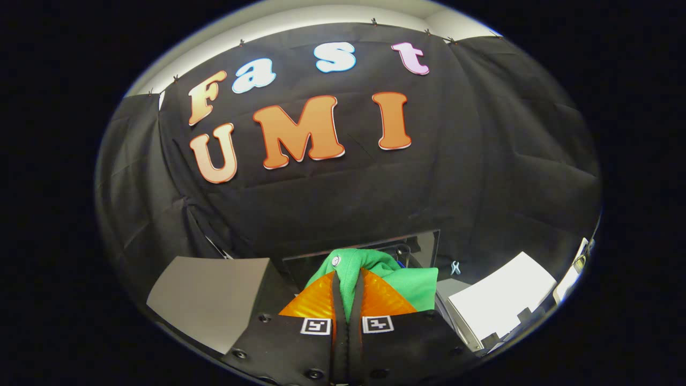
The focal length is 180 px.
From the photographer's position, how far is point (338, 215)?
0.899 meters

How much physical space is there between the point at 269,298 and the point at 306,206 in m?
0.615

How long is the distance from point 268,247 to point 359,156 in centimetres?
81.2

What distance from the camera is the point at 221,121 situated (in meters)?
0.655

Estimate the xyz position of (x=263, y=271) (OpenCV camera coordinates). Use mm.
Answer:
(-185, 180, 329)

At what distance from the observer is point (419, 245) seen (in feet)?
1.343

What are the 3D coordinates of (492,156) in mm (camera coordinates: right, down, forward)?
(827, -287, 712)

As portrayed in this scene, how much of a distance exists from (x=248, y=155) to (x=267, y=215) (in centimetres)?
38.0

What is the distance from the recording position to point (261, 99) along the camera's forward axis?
647 mm

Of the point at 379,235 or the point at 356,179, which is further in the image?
the point at 379,235

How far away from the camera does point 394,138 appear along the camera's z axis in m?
0.769

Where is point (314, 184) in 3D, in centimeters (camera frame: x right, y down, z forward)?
(-15.4, -8.5, 83.1)

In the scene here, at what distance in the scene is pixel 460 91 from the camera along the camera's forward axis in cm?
63.9

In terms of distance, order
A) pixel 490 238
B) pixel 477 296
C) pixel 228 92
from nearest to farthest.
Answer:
pixel 477 296 → pixel 228 92 → pixel 490 238

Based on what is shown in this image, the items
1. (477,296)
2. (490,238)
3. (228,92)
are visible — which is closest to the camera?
(477,296)

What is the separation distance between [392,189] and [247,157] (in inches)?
29.60

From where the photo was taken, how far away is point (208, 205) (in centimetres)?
86.9

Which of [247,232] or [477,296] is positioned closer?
[477,296]

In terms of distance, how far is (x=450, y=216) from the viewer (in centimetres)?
93.0

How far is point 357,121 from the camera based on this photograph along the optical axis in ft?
2.401

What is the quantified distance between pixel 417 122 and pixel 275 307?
98.0 centimetres

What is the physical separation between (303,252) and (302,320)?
1006 millimetres
